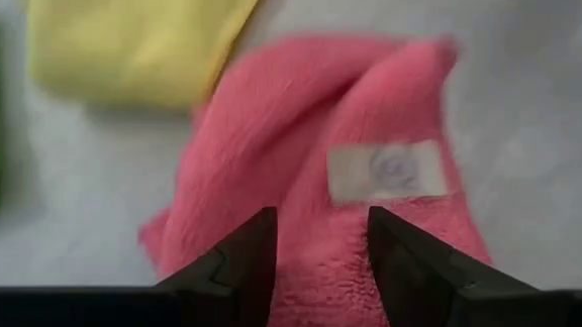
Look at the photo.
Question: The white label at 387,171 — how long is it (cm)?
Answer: Probably 4.3 cm.

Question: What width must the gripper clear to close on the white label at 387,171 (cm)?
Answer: Something like 2.1 cm.

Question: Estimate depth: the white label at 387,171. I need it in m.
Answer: 0.121 m, roughly.

